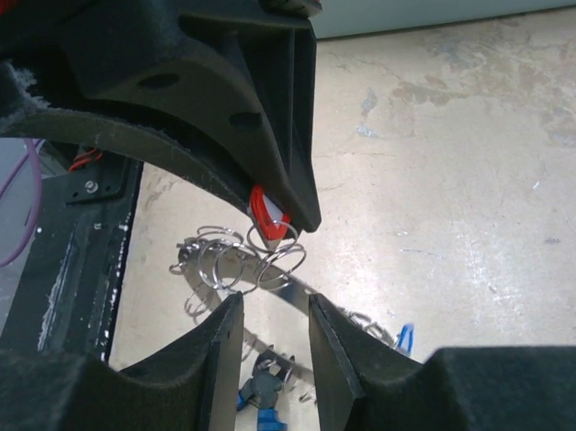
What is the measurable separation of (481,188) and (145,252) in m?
0.316

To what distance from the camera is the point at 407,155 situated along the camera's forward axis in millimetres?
382

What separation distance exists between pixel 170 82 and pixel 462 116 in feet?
1.242

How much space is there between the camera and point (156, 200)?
0.422 meters

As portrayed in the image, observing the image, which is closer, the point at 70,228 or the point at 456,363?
the point at 456,363

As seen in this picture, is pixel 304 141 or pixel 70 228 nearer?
pixel 304 141

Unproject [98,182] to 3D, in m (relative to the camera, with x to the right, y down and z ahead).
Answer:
(-0.210, -0.037, 0.438)

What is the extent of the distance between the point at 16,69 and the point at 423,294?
0.974 feet

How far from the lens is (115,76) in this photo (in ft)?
0.218

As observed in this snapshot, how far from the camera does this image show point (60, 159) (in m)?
0.472

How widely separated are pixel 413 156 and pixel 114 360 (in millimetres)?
325

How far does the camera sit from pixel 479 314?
293 mm

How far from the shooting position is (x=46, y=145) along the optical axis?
490 millimetres

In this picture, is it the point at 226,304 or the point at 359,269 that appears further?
the point at 359,269

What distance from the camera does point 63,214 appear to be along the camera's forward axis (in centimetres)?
43.0

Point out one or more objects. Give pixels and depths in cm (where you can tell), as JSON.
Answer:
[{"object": "red tag", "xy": [261, 208], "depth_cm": 13.3}, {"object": "blue tag", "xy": [404, 337], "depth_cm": 29.5}, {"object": "band", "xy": [293, 291]}]

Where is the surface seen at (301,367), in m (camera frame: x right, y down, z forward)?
(0.010, 0.115, 0.299)

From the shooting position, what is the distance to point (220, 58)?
0.250 ft
